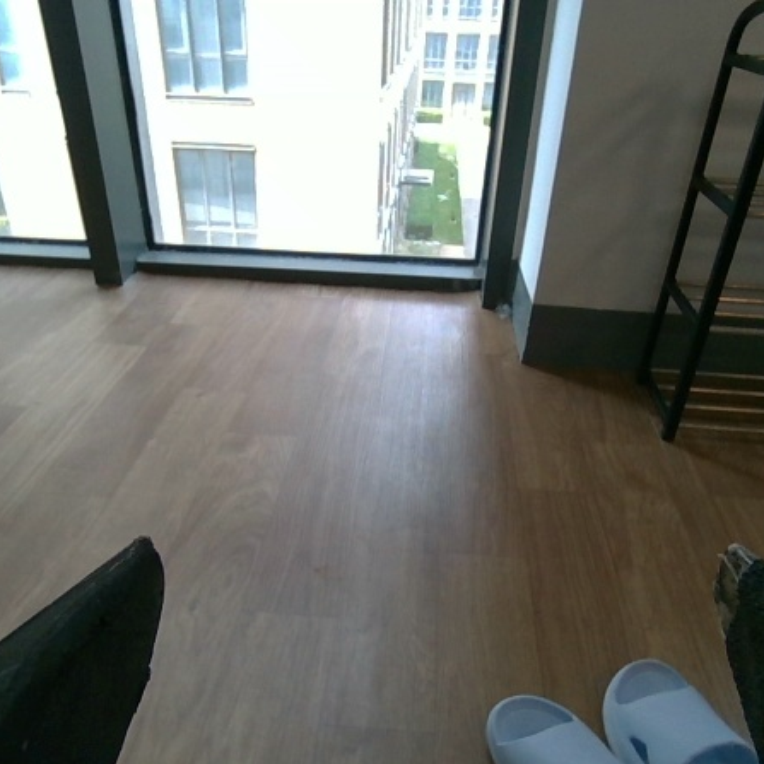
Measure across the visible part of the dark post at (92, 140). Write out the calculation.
Actual size: about 14.4 cm
Endpoints: (67, 146), (129, 133)
Size in pixels = sqrt((129 - 67)^2 + (146 - 133)^2) = 63 px
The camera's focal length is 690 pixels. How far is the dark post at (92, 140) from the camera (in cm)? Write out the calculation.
Depth = focal length * actual size / size in pixels = 690 * 14.4 / 63 = 157.7 cm
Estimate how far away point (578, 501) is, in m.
0.89
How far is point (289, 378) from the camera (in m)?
1.18
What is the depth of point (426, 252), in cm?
174.7
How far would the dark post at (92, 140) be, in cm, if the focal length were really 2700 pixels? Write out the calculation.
Depth = focal length * actual size / size in pixels = 2700 * 14.4 / 63 = 617.1 cm
